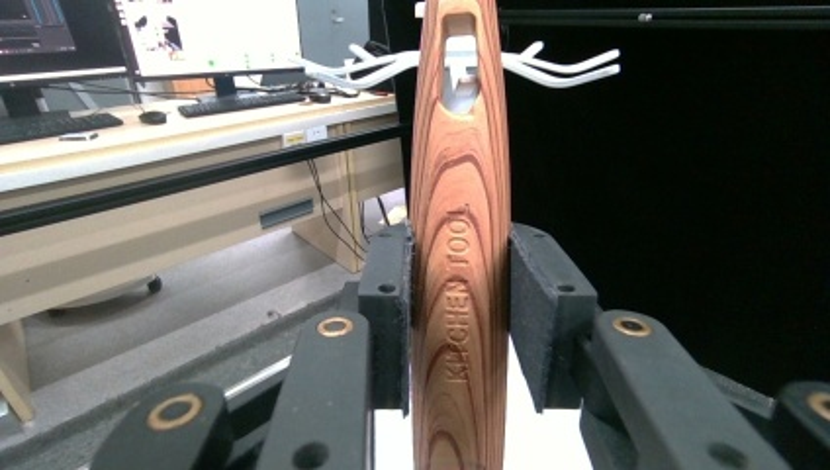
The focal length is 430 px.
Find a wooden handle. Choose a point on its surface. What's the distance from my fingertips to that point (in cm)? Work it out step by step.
Where the fingertips would meet: at (451, 263), depth ≈ 11.4 cm
Wooden handle: at (459, 210), depth ≈ 9.7 cm
Forward = object depth - fingertip depth = 9.7 - 11.4 = -1.7 cm
Right of the fingertips ≈ 0.0 cm
Down from the fingertips ≈ -1.3 cm
Total distance = sqrt(forward^2 + right^2 + down^2) = sqrt((-1.7)^2 + 0.0^2 + (-1.3)^2) = 2.1 cm
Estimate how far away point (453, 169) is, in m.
0.10
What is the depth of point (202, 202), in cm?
137.0
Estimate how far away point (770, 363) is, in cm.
99.7
